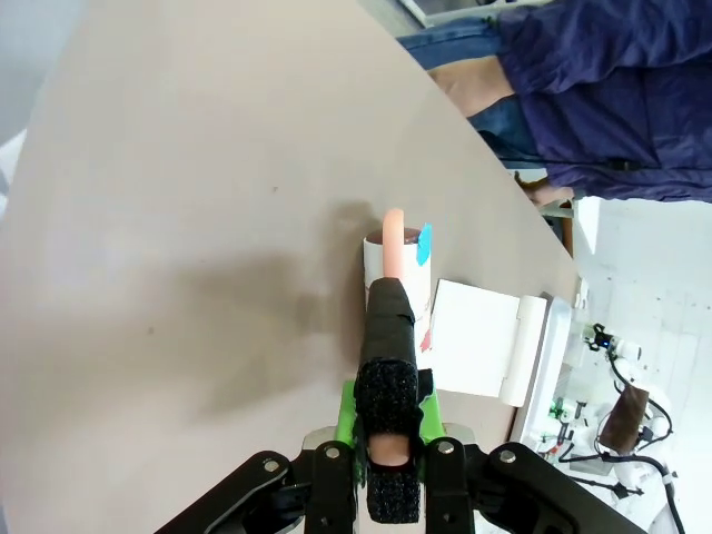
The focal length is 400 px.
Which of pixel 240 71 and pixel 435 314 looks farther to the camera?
pixel 435 314

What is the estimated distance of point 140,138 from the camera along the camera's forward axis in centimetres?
14.9

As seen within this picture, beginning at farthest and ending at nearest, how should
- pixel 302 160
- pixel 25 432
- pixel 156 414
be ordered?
pixel 302 160, pixel 156 414, pixel 25 432

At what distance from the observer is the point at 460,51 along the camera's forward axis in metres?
0.48

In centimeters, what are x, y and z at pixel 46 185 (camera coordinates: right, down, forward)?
(-11.9, -3.4, 12.1)

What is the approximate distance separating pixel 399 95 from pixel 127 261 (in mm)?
226

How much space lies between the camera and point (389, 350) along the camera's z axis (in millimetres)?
133

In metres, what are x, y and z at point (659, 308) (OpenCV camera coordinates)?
(2.576, 0.302, 2.748)

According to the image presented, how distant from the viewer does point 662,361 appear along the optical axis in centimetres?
265.6

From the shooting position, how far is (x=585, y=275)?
126.73 inches

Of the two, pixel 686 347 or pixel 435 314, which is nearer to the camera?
pixel 435 314

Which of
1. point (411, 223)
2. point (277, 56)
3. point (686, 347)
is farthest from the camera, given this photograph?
point (686, 347)

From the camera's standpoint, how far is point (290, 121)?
0.21 metres

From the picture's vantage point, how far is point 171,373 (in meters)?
0.18

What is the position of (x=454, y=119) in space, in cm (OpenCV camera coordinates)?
(9.3, -14.5, 35.7)

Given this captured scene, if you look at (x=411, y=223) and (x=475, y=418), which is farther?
(x=475, y=418)

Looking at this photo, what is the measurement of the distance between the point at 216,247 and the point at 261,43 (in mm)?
110

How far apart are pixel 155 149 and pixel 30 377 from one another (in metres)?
0.11

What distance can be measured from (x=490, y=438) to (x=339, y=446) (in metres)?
0.59

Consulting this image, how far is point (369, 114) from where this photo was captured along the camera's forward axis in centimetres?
26.2

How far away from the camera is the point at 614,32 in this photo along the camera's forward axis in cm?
33.3

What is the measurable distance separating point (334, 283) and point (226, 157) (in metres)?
0.11

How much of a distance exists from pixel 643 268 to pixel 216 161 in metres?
3.72
